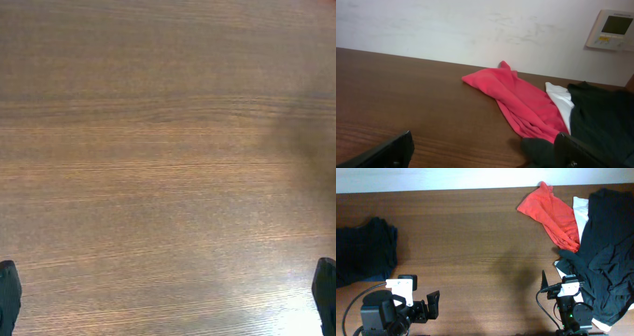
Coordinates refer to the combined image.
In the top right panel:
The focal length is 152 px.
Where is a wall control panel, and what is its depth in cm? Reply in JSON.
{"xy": [611, 28], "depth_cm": 52.7}
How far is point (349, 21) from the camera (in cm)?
58.5
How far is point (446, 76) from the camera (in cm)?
53.4
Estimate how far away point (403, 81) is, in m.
0.47
